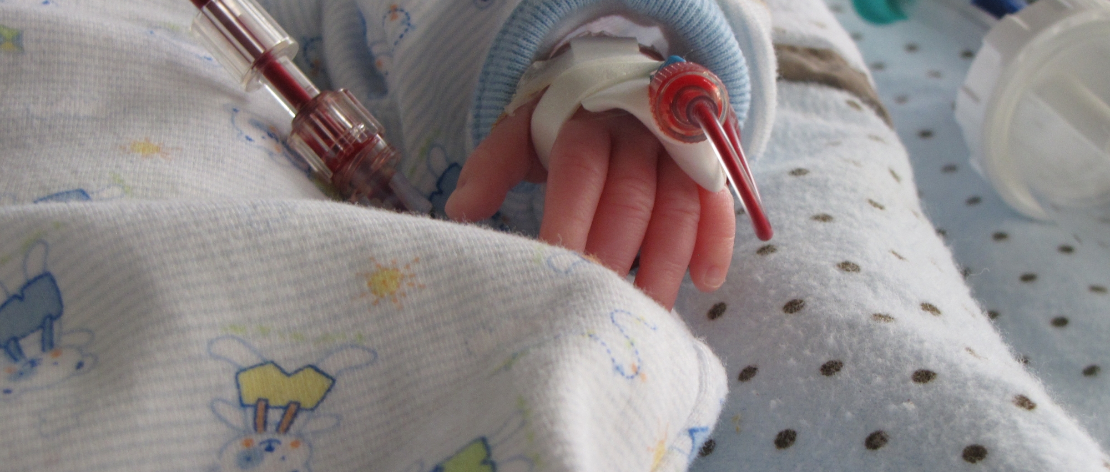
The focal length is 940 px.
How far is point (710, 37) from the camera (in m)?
0.157
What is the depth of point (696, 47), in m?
0.158
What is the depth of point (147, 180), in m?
0.124
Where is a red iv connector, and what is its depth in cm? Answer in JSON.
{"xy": [704, 118], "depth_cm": 12.4}
